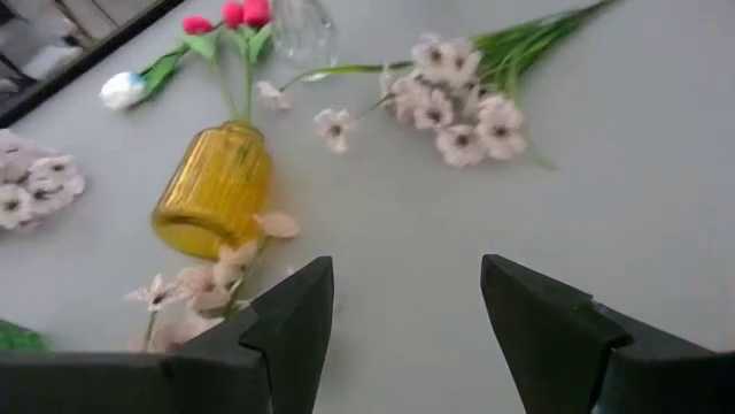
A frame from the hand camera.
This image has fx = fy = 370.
Query: Next: overall length of the yellow vase. Answer in a sentence.
Result: Physically, the yellow vase is about 9.9 cm in length.
Query: Grasp planning: width of the yellow vase? Answer in a sentence.
Result: To grasp the yellow vase, the gripper must open about 5.7 cm.
Query: How far do you reckon the yellow vase at [210, 201] is from the pale blossom at [333, 122]? Answer in a sentence.
Result: The segment joining the yellow vase at [210, 201] and the pale blossom at [333, 122] has a length of 10.1 cm.
Query: please estimate depth for the yellow vase
Answer in a sentence.
Result: Along the camera's viewing axis, the yellow vase is 22.5 cm out.
